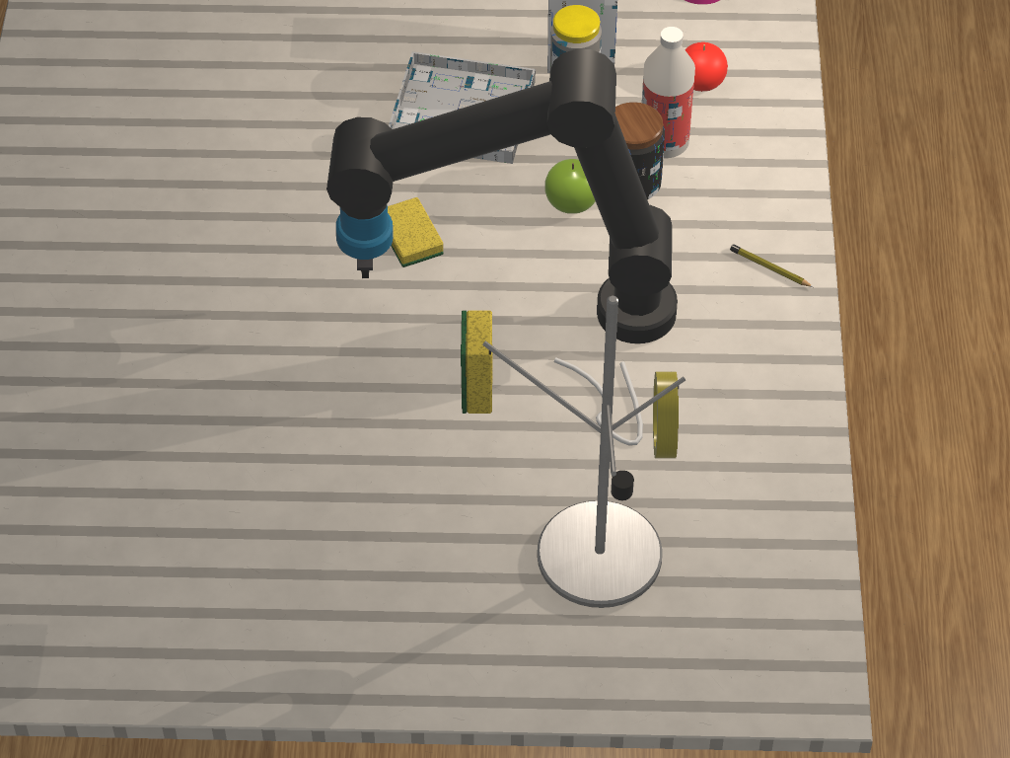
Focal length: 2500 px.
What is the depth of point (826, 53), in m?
4.559
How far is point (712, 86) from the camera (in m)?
3.537
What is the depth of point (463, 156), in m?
3.039
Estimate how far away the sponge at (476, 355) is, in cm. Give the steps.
True size ≈ 12.6 cm
Edges: (476, 310), (476, 413)
Size in the image = 413 − 310 = 103 px
Distance = focal length × true size ÷ size in the image = 2500 × 12.6 ÷ 103 = 305.8 cm
